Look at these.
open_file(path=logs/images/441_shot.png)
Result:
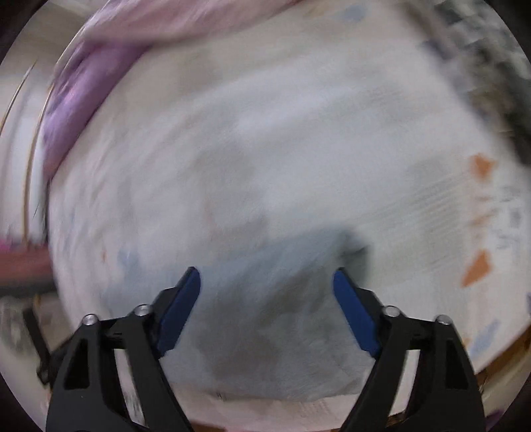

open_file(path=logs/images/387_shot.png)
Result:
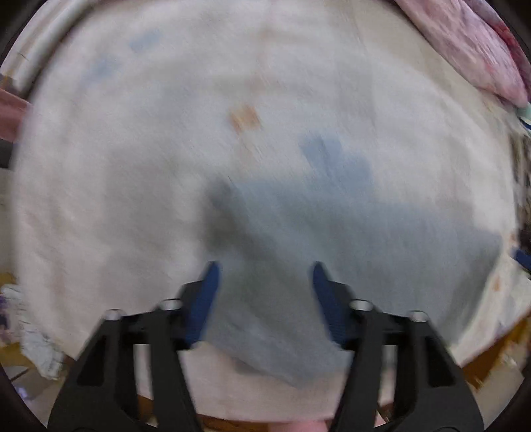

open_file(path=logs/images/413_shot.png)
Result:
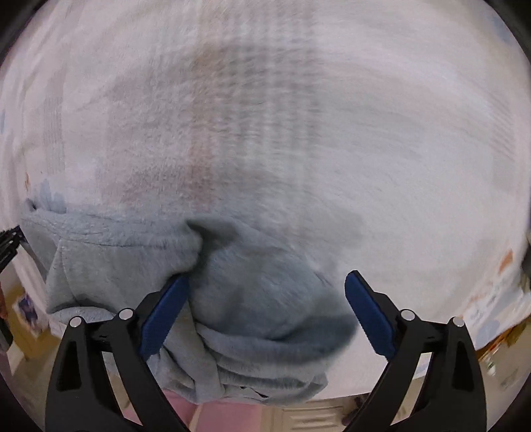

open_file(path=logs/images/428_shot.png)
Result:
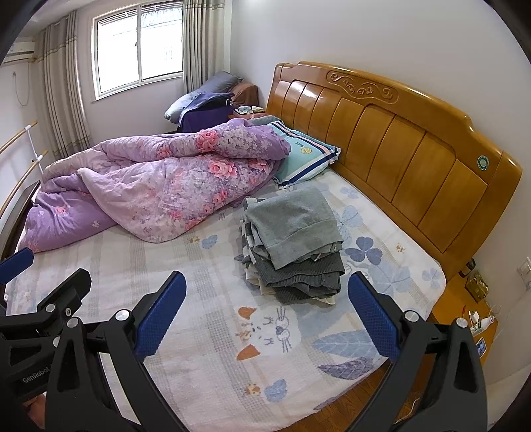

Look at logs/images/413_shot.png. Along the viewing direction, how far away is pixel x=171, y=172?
11.7 centimeters.
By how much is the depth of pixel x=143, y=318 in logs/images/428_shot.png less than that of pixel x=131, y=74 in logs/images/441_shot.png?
29.6 centimeters.
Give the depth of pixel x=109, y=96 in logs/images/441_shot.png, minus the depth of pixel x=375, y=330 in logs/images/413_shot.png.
31.0 centimeters.
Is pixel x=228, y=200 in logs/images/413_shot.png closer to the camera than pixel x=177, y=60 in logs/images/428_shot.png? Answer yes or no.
Yes.
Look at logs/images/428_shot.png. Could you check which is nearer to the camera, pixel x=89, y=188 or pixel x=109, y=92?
Pixel x=89, y=188.
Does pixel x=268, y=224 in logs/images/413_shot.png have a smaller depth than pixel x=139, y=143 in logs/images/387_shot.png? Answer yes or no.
Yes.
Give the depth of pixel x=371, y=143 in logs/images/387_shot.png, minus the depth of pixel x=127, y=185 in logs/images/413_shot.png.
9.1 centimeters.
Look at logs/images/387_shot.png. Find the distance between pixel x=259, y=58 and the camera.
21.7 centimeters.
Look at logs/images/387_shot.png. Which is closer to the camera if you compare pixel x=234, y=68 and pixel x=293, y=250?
Pixel x=293, y=250.
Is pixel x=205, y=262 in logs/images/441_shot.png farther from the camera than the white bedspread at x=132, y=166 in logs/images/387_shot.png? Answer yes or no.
Yes.
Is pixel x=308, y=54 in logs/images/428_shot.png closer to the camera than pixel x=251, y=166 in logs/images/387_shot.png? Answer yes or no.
No.
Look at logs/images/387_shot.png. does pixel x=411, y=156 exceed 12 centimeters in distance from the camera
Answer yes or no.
Yes.
